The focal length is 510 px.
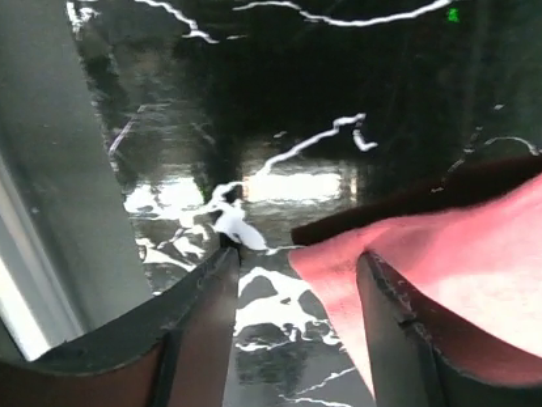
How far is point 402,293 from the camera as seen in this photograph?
10.7 centimetres

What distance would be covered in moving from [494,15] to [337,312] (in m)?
0.097

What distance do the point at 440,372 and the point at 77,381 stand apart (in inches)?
1.79

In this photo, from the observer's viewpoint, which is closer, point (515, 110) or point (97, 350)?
point (97, 350)

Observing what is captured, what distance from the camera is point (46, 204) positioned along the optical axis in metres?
0.149

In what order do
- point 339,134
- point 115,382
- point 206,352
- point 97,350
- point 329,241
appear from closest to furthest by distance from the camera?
point 115,382
point 97,350
point 206,352
point 339,134
point 329,241

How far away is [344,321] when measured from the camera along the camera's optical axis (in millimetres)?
163

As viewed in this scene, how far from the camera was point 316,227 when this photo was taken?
5.60 inches

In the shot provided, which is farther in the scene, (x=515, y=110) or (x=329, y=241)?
(x=329, y=241)

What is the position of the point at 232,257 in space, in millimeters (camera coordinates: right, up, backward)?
(-10, -15, -141)

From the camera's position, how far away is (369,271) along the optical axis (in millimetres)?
128

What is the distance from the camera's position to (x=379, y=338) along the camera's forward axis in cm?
10.9

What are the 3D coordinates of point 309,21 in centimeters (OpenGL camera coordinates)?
(0.8, 3.9, -10.7)

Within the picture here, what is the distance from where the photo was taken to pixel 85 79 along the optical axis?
0.119 meters

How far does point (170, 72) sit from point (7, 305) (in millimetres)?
101

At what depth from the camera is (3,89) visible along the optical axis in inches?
5.02

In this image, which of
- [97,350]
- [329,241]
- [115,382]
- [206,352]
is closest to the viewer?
[115,382]

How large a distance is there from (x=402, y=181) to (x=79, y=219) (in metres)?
0.093

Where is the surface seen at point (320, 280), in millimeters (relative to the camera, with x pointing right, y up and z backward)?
(15, -23, -152)

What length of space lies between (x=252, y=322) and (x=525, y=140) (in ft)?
0.326

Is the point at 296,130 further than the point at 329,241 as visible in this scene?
No

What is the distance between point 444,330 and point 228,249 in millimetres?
71

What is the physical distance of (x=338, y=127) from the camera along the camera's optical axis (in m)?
0.123
